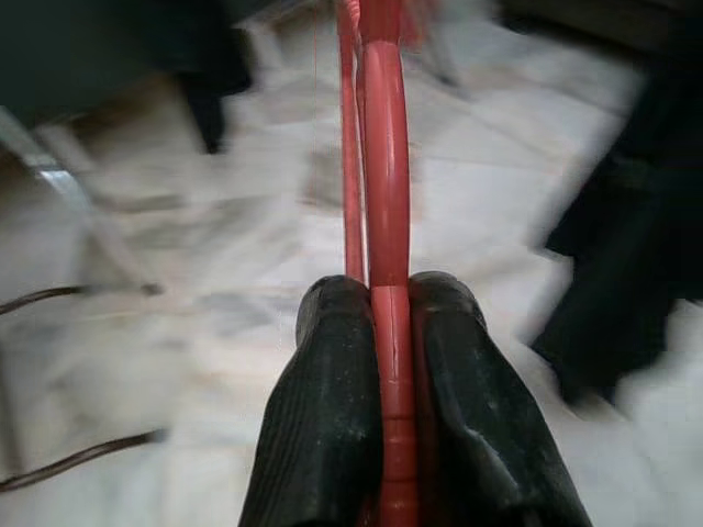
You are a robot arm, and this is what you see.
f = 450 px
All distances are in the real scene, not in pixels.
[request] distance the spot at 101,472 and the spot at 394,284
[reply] 98.7 cm.
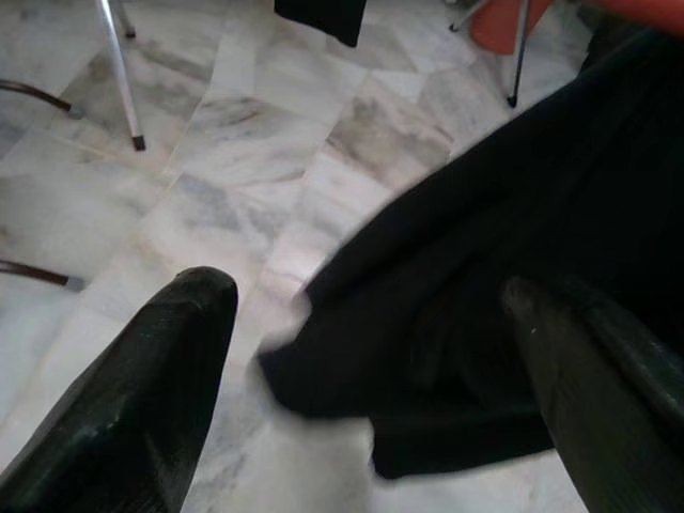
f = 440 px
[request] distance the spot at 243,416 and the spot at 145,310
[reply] 69.7 cm.
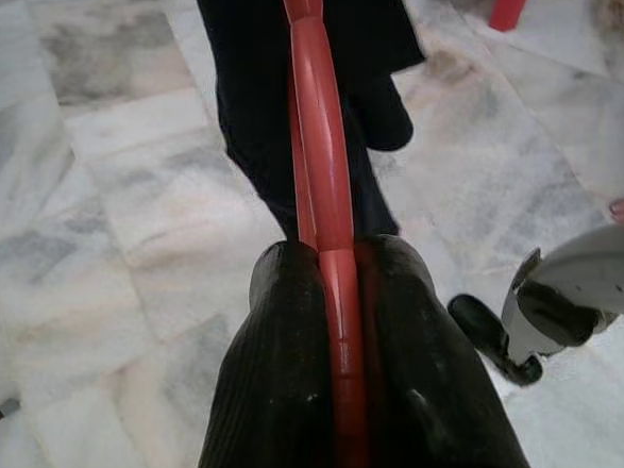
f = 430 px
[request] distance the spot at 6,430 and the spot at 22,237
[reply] 35.8 cm.
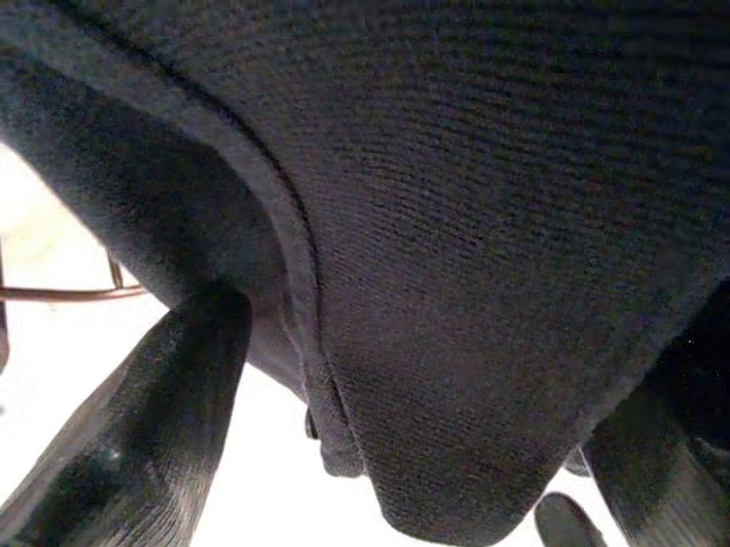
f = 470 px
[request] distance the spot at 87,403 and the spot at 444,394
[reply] 5.3 cm.
